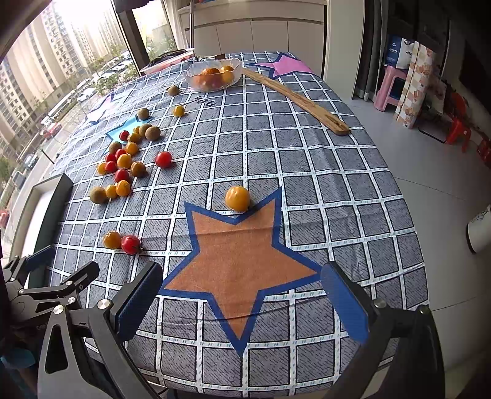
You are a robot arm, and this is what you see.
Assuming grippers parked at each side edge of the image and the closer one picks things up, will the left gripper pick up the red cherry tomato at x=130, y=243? yes
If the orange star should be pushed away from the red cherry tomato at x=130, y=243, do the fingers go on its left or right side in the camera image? left
